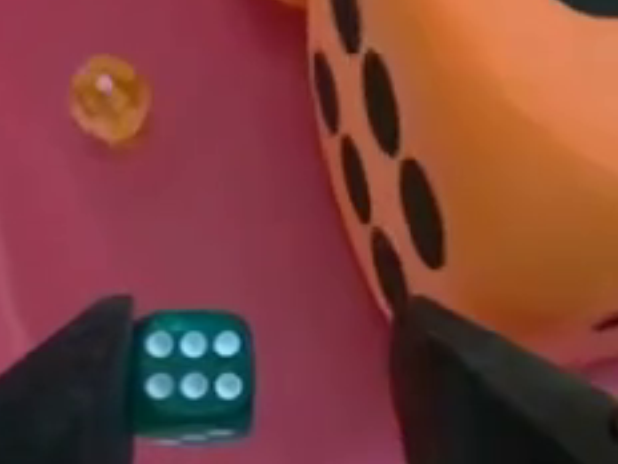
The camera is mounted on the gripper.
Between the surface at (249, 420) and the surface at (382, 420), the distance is 8.5 centimetres.
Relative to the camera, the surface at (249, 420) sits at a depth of 9.4 centimetres.
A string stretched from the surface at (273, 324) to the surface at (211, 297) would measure 1.4 centimetres.
